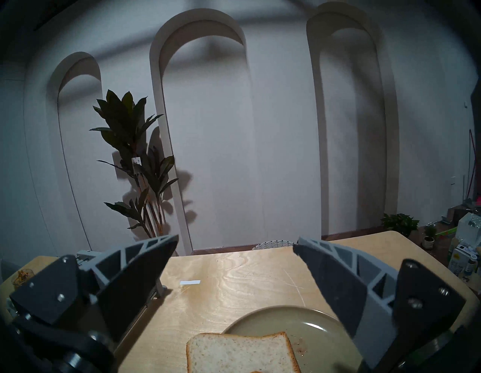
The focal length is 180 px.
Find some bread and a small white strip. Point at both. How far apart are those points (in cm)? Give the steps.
Bread: at (242, 354), depth ~ 18.7 cm
Small white strip: at (190, 283), depth ~ 37.1 cm
Difference in the image plane ~ 10.6 cm
Depth difference = 37.1 - 18.7 = 18.4 cm
Straight-line distance = sqrt(difference in the image plane**2 + depth difference**2) = sqrt(10.6**2 + 18.4**2) = 21.2 cm
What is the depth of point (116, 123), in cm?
118.2
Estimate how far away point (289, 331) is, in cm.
23.0
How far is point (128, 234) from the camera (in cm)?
188.7
